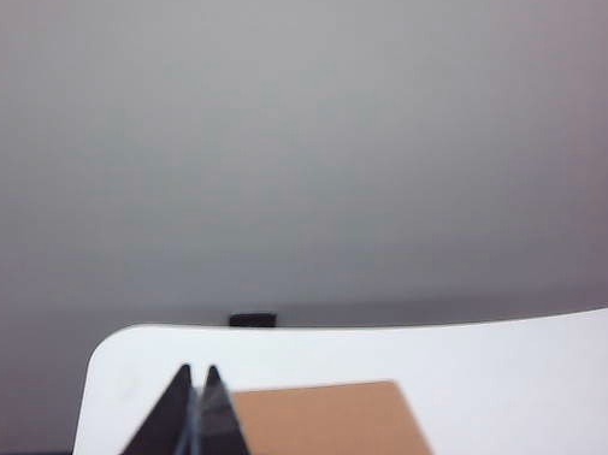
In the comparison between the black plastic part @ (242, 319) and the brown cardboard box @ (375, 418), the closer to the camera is the brown cardboard box.
